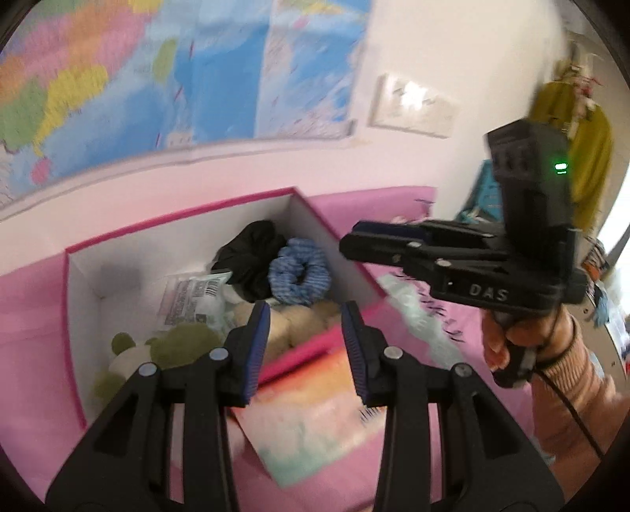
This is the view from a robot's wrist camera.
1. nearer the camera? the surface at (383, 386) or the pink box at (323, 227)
The surface at (383, 386).
